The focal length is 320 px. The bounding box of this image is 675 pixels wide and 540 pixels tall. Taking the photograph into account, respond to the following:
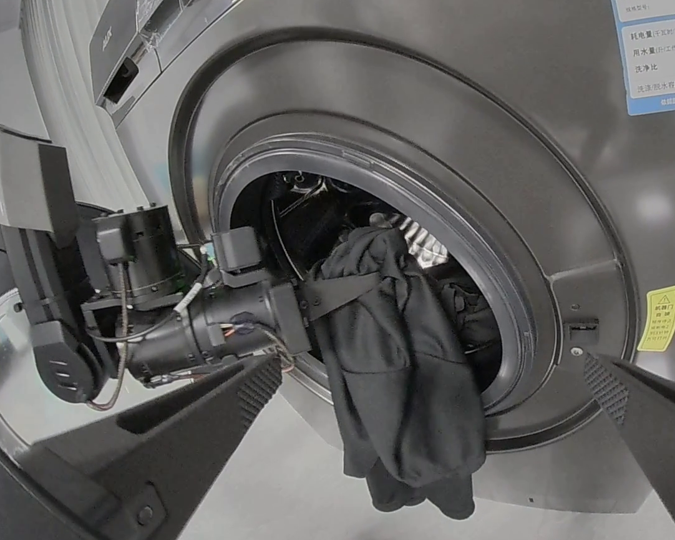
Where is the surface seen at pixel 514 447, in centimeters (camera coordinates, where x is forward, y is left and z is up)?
(30.0, -17.3, -20.0)

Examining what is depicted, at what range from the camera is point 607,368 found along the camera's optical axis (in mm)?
72

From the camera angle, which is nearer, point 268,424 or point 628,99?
point 628,99

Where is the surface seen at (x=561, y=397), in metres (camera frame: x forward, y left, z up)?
(0.219, -0.170, -0.113)

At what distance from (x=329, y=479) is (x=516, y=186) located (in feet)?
2.345

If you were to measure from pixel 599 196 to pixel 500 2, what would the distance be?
96 mm

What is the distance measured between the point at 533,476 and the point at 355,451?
0.224m

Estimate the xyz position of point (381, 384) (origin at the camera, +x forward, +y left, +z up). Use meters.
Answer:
(0.275, -0.034, -0.098)

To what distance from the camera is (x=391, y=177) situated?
17.5 cm

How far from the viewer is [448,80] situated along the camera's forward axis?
0.398 ft

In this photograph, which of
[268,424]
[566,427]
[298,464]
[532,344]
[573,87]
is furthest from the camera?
[268,424]

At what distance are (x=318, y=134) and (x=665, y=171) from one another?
0.191 metres

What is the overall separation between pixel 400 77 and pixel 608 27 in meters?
0.096

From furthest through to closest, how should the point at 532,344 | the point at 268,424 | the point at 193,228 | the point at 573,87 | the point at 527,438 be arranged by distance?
the point at 268,424
the point at 193,228
the point at 527,438
the point at 532,344
the point at 573,87

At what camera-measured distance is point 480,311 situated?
0.373 meters

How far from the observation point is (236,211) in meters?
0.311

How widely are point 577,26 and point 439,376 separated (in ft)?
0.907

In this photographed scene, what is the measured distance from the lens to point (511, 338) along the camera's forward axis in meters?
0.203

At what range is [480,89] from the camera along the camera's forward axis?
0.375ft

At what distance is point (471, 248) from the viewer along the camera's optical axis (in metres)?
0.173

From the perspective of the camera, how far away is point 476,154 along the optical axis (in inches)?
5.51

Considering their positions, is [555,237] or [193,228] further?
[193,228]

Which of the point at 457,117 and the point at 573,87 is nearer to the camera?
the point at 573,87
